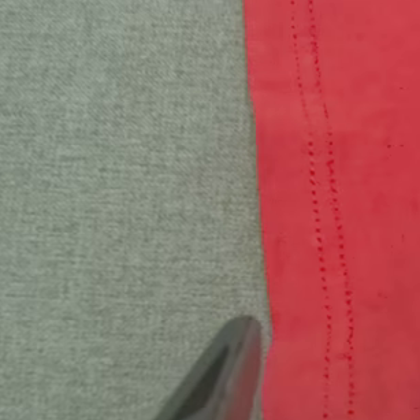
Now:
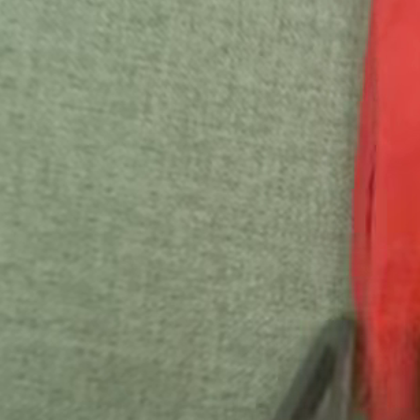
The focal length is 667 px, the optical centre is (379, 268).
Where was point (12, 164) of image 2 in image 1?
out of view
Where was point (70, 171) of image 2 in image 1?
[14, 341]
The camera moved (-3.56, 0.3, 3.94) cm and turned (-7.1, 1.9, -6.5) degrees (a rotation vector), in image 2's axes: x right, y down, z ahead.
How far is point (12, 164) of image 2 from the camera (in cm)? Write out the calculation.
Same point in image 1: out of view, so can't triangulate
Depth by eye ≈ 9.3 cm
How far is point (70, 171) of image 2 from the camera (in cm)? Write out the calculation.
Same point in image 1: (14, 341)
Lens distortion: small
Corrected for the turn = (14, 341) rotated by (7.1, -1.9, 6.5) degrees = (-16, 215)
Parallax in x = -16 − 70 = -86 px
Pixels from centre = -16 − 379 = -395 px
Depth = (focal length × move right − pixels from centre × move ahead) / parallax = (667 × (-3.56) − (-395) × 3.94) / (-86) = (-2374.52 − (-1556.3)) / (-86) = -818.22 / (-86) = 9.5 cm
